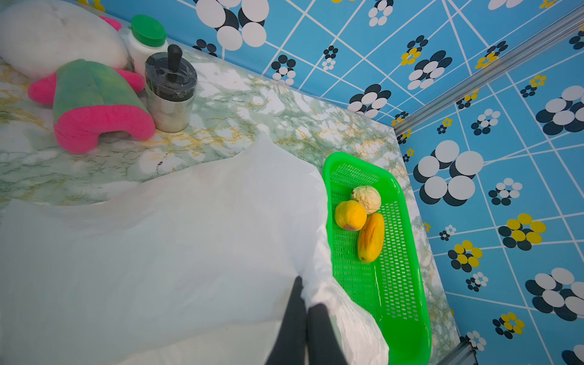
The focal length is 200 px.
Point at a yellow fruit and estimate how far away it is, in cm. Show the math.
Position in the image: (372, 234)
Edge pixels: (367, 262), (374, 213)
Size in the image = sqrt((374 - 367)^2 + (262 - 213)^2) = 49 px
Real size: about 11.7 cm
Distance = focal length * real size / size in the image = 200 * 11.7 / 49 = 47.8 cm
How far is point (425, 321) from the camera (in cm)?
41.8
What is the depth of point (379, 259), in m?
0.52
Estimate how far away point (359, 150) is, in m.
0.66
